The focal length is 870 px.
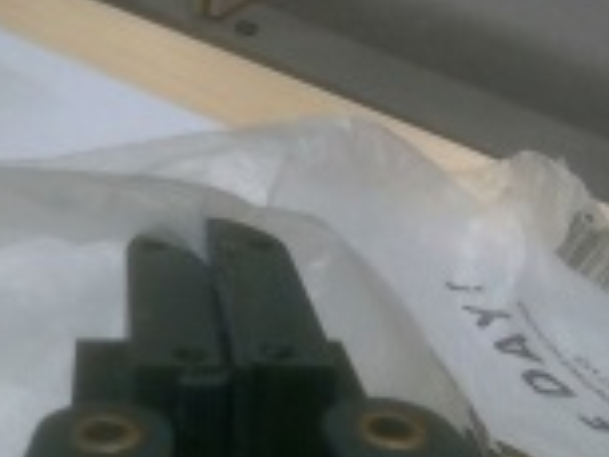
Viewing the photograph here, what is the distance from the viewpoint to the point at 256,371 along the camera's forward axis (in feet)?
0.267

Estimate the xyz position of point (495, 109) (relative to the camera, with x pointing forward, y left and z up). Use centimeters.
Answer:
(185.5, -36.9, 23.9)

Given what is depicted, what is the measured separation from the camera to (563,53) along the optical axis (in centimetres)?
209.4

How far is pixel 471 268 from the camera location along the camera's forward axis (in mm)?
343

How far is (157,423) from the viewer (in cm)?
7.2

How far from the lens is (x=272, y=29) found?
1.927 metres

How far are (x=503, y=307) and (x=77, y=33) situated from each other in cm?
31.4

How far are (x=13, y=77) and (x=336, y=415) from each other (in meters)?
0.406

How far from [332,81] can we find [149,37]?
4.286 ft

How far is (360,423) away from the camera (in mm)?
75

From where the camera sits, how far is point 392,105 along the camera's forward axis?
1798 mm

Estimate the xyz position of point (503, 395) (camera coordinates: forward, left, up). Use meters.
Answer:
(0.306, -0.064, -0.056)

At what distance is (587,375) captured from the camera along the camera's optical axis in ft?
1.042

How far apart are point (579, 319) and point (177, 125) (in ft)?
0.691

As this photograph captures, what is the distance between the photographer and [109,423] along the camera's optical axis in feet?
0.236

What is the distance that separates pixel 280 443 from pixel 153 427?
1.5 cm

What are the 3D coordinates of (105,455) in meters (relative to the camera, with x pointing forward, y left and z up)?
(0.066, 0.016, -0.018)
